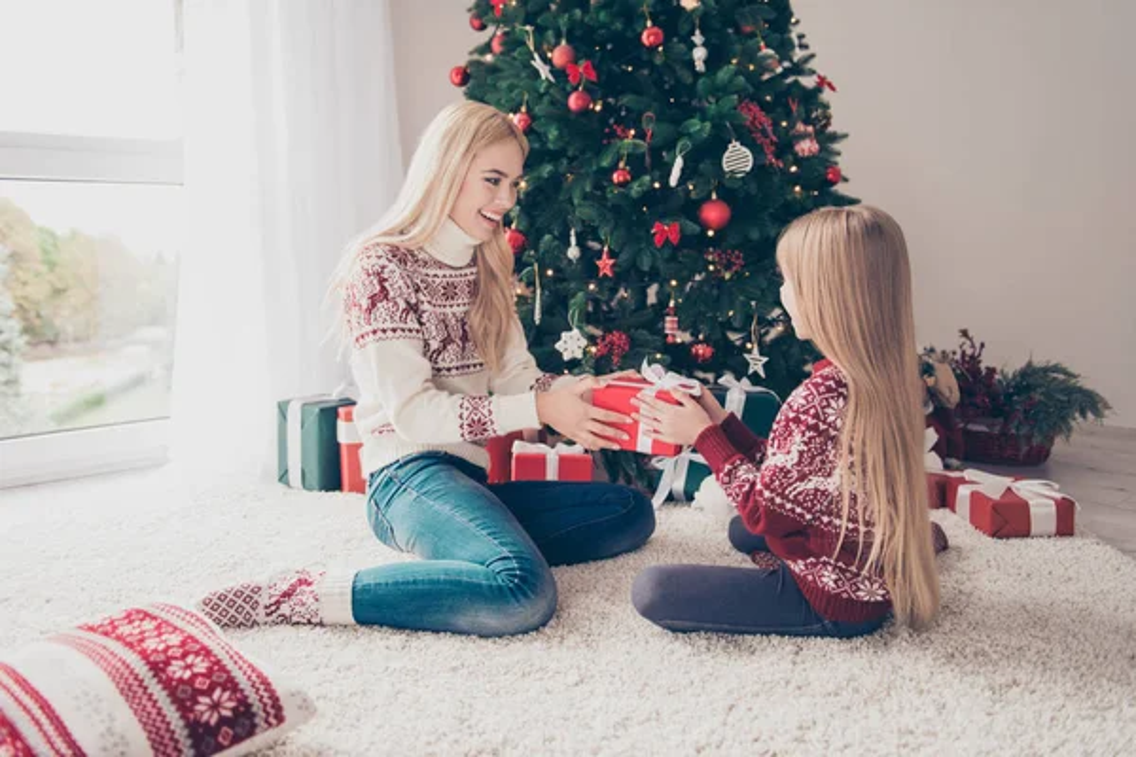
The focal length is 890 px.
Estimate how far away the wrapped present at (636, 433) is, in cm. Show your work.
Opposite edges: (591, 393), (699, 393)
Real size ~ 20.1 cm
Apparent size = 699 - 591 = 108 px
Distance from the camera = focal length * real size / apparent size = 890 * 20.1 / 108 = 165.6 cm
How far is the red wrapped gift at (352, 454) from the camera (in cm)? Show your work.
Opposite edges: (346, 405), (354, 493)
Real size ~ 23.5 cm
Apparent size = sqrt((354 - 346)**2 + (493 - 405)**2) = 88 px
Distance from the camera = focal length * real size / apparent size = 890 * 23.5 / 88 = 237.7 cm
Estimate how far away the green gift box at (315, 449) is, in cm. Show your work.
Opposite edges: (317, 396), (317, 491)
Real size ~ 26.0 cm
Apparent size = 491 - 396 = 95 px
Distance from the camera = focal length * real size / apparent size = 890 * 26.0 / 95 = 243.6 cm
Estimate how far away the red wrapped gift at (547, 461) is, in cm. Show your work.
Opposite edges: (511, 460), (593, 461)
Real size ~ 20.5 cm
Apparent size = sqrt((593 - 511)**2 + (461 - 460)**2) = 82 px
Distance from the camera = focal length * real size / apparent size = 890 * 20.5 / 82 = 222.5 cm
